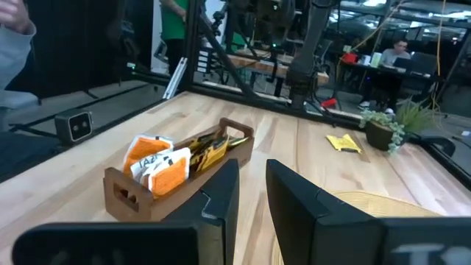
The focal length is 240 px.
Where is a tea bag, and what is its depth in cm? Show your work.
Location: (146, 146)
Endpoints: (123, 163), (163, 136)
Apparent size = √((163 − 123)² + (163 − 136)²) = 48 px
Real size ≈ 5.5 cm
Depth = focal length × real size / apparent size = 240 × 5.5 / 48 = 27.5 cm
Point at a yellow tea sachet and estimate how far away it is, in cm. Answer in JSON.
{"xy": [344, 143], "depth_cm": 58.5}
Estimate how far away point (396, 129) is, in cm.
55.4
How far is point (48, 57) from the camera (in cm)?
259.2
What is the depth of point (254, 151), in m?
0.490
